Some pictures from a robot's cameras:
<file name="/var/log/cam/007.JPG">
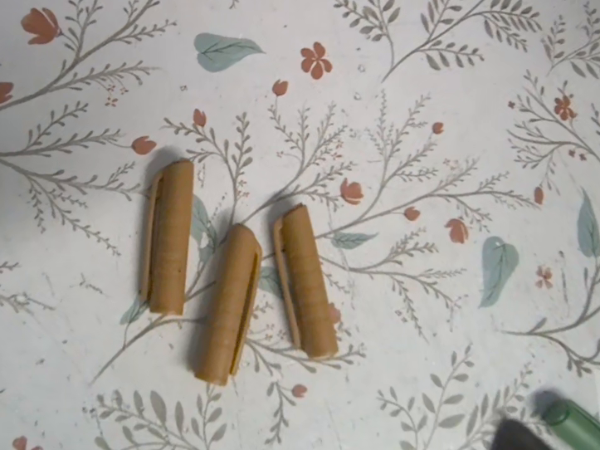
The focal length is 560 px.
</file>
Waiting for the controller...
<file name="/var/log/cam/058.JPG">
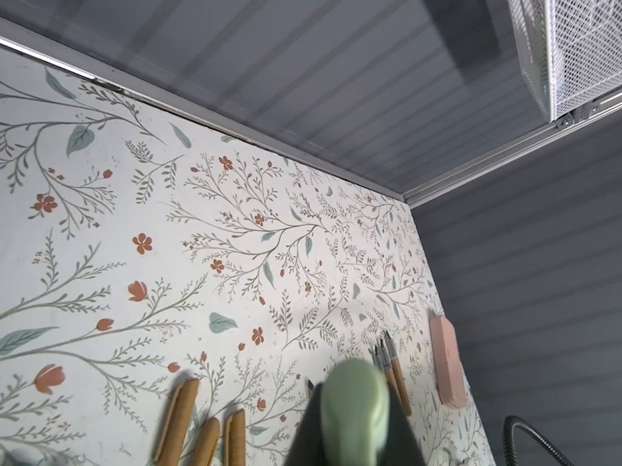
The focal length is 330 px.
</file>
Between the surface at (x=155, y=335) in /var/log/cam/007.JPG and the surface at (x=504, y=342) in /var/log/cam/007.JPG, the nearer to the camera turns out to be the surface at (x=155, y=335) in /var/log/cam/007.JPG.
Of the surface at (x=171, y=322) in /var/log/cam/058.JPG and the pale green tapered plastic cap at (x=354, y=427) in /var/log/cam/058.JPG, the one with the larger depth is the surface at (x=171, y=322) in /var/log/cam/058.JPG.
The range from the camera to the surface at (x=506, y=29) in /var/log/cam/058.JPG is 42cm.
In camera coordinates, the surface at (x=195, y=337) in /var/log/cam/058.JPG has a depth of 32cm.
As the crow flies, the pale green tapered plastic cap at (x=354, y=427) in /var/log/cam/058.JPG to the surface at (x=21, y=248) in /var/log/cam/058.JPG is 27cm.
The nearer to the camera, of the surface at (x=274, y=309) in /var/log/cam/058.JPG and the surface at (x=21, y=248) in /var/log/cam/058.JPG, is the surface at (x=21, y=248) in /var/log/cam/058.JPG.
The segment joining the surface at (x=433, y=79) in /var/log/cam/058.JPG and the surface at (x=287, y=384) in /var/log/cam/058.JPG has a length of 45cm.
